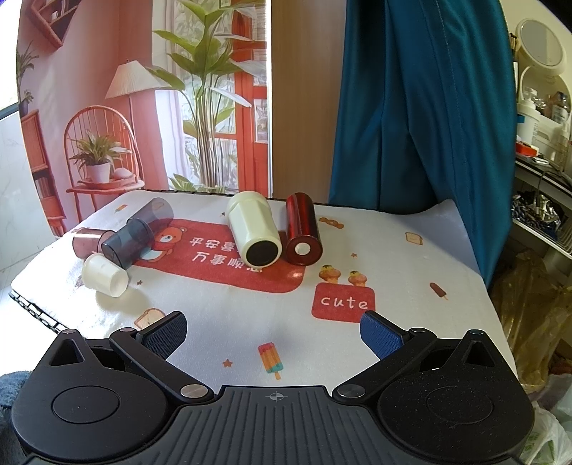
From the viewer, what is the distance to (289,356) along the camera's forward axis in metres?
0.31

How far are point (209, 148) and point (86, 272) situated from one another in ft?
2.04

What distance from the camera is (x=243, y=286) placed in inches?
16.39

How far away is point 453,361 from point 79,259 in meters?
0.62

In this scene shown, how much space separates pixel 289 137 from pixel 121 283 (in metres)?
0.60

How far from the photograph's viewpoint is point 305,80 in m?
0.60

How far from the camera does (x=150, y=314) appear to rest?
1.186 feet

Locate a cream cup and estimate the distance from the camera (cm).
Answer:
(253, 231), 42.8 cm

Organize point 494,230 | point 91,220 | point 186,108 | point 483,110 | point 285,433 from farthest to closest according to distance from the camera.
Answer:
point 186,108 → point 91,220 → point 494,230 → point 483,110 → point 285,433

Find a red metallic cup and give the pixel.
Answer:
(302, 229)

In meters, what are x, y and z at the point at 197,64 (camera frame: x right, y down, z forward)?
(-0.250, -0.590, 0.671)

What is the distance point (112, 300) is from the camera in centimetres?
37.9

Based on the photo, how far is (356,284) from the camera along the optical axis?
0.42m

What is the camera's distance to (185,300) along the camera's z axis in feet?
1.28

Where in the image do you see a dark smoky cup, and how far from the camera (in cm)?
[127,243], 43.2 cm

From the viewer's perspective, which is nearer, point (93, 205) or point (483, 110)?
point (483, 110)

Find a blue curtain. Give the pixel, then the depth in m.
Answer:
(411, 107), 0.403 m

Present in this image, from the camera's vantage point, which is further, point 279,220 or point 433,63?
point 279,220

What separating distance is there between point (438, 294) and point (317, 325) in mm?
222

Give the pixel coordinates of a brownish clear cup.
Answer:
(86,243)

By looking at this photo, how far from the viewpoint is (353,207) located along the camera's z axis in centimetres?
63.9

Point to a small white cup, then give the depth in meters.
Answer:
(104, 274), 0.359 meters

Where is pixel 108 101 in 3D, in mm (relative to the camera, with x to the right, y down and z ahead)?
(-618, -550, 728)
